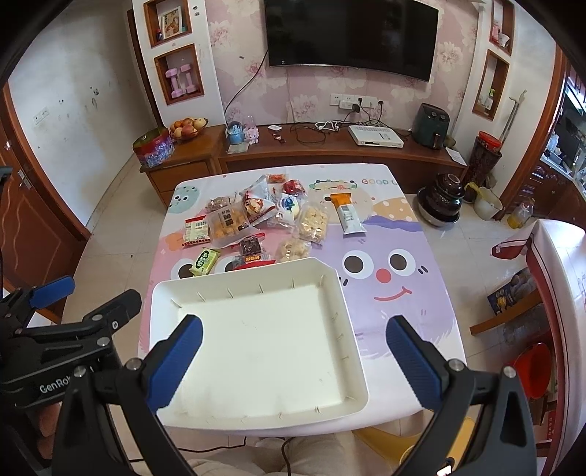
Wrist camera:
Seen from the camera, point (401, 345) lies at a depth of 0.092 m.
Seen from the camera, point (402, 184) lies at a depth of 1.437 m.
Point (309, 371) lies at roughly 0.336 m from the camera.
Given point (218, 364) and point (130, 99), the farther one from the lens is point (130, 99).
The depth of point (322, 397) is 0.309 m.
